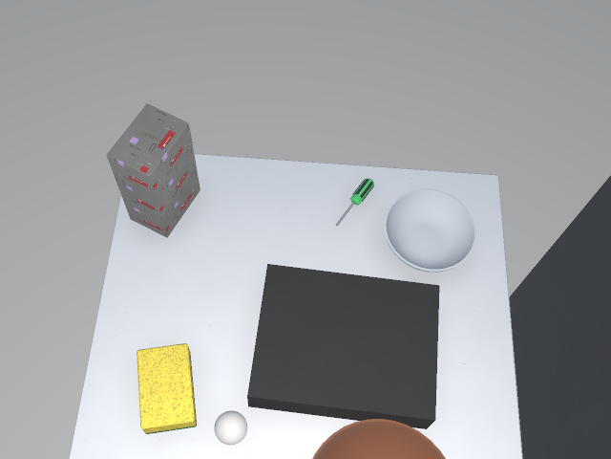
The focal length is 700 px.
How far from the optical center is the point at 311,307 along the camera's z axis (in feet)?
3.123

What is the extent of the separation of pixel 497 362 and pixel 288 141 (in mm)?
1047

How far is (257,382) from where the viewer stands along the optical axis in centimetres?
90.2

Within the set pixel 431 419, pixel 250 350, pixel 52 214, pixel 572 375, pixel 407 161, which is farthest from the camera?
pixel 407 161

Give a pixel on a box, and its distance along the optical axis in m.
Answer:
(347, 346), 0.929 m

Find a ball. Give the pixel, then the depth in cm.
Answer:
(230,427), 89.1 cm

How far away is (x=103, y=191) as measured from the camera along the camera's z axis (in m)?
1.796

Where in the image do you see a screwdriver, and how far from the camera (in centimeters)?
(359, 195), 108.2 centimeters

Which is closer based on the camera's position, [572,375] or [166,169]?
[166,169]

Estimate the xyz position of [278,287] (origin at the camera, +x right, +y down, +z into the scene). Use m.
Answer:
(-0.037, 0.079, 0.963)

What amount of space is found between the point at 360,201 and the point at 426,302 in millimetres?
203

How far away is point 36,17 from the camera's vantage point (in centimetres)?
204.5

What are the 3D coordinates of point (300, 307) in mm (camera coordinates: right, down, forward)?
(-7, 105, 951)

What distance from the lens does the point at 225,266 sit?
1.037 metres

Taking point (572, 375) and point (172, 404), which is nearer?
point (172, 404)

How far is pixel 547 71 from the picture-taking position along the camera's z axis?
2046 mm

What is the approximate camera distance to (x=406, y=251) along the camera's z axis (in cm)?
105.7

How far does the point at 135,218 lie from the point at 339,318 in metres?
0.346

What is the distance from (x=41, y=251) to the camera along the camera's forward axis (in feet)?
5.619

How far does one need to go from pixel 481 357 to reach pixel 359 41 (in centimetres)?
129.8
